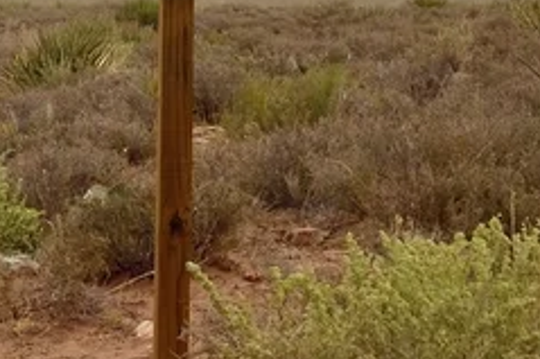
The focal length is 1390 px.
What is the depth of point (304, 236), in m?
8.133
